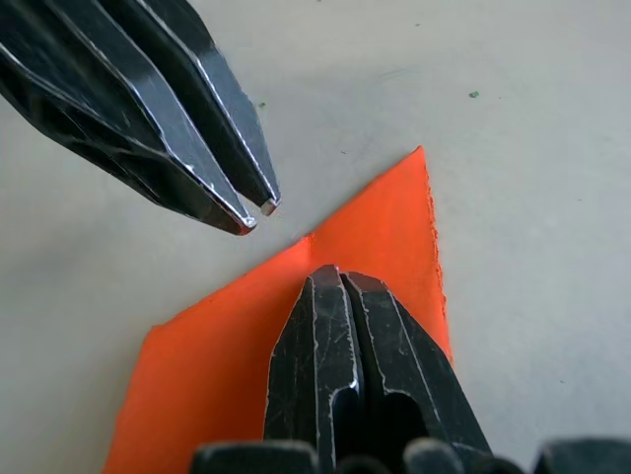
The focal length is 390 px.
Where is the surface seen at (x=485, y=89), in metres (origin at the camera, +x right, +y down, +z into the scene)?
(0.066, -0.056, 0.148)

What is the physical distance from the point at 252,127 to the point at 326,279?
36 millimetres

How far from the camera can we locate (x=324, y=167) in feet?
0.43

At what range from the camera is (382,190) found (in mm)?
122

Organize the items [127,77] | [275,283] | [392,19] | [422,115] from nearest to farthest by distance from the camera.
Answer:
[127,77] < [275,283] < [422,115] < [392,19]

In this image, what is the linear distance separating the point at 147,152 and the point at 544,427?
0.10 meters

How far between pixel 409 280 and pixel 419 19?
13.5 cm

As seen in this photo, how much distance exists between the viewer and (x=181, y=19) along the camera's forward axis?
0.07m

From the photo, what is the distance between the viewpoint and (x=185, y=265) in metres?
0.11

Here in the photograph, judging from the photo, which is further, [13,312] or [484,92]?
[484,92]

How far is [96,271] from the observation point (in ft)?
0.38

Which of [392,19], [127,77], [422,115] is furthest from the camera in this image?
[392,19]

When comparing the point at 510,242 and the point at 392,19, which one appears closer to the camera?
the point at 510,242

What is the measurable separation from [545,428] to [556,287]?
3.7 centimetres

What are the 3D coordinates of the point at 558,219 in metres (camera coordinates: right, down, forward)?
(0.073, -0.004, 0.114)

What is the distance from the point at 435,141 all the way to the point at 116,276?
0.11 metres

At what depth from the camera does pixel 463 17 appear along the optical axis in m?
0.18

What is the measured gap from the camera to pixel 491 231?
4.41 inches

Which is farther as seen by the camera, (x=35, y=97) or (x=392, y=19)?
(x=392, y=19)

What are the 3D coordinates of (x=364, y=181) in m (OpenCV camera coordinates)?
(0.016, -0.017, 0.126)

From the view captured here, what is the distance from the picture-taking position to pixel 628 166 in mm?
125

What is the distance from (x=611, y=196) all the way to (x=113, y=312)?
15.4 centimetres

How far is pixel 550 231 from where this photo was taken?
0.368 ft
